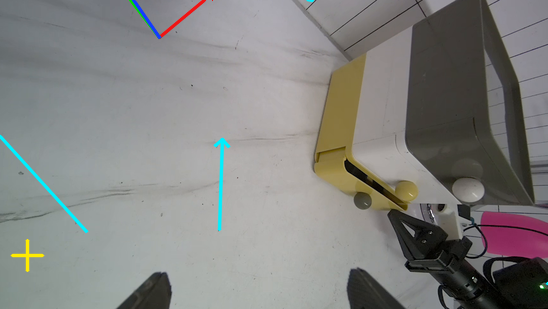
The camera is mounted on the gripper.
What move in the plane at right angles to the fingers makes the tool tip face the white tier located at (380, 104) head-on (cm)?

right by 18.7 centimetres and up by 1.1 centimetres

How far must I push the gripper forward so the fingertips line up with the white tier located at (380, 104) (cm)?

~24.9 centimetres

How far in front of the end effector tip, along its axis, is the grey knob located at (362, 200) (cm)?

~24.8 centimetres

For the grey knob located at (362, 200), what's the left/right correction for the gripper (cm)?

right by 19.8 centimetres

